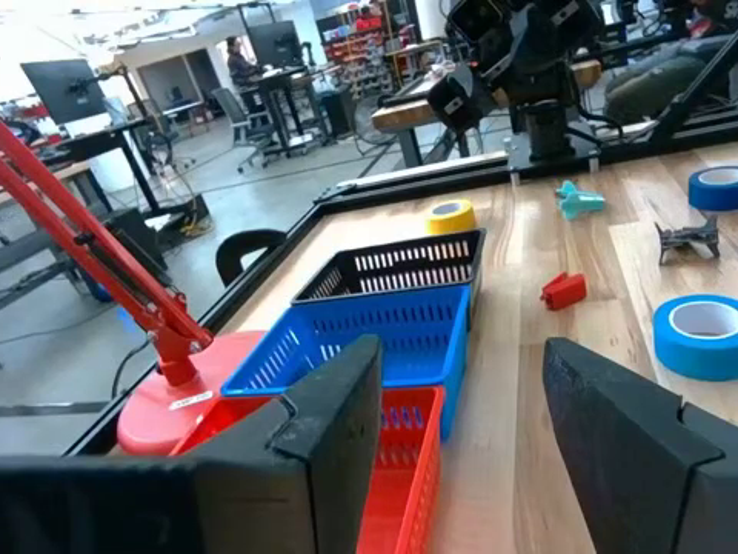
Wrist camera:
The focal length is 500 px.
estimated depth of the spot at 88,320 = 3.42 metres
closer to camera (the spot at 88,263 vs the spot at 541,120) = The spot at 88,263
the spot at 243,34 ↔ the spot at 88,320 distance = 3.07 metres
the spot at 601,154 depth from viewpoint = 0.69 metres
